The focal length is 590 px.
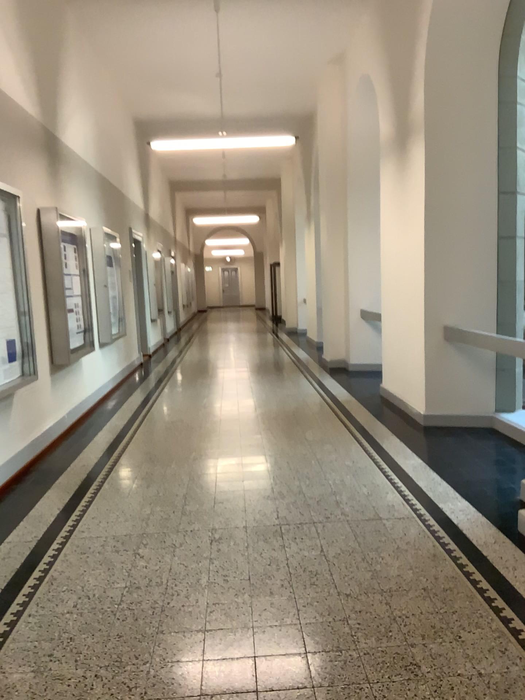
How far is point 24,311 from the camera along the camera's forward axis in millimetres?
4598

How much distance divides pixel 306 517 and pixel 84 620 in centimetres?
145

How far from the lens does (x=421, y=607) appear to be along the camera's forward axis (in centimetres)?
253

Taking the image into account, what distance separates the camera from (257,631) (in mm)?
2410

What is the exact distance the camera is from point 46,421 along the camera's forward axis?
4.93 m

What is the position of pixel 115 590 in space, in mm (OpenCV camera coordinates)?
(-702, 1146, 2766)

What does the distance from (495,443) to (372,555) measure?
2175 millimetres

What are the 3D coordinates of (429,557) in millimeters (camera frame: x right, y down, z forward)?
(837, 1060, 2959)

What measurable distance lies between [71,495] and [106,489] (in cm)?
24

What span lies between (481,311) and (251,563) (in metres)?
2.94

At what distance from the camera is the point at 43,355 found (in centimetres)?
488

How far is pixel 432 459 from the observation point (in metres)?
4.44

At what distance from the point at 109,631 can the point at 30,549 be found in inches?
39.4

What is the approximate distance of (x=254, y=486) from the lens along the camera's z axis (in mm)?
4070

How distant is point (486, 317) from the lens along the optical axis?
15.7 ft

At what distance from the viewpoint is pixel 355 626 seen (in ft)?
7.92

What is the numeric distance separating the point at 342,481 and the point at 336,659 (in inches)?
75.4

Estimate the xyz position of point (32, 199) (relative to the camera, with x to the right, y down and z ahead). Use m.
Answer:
(-1.85, -1.19, 4.70)
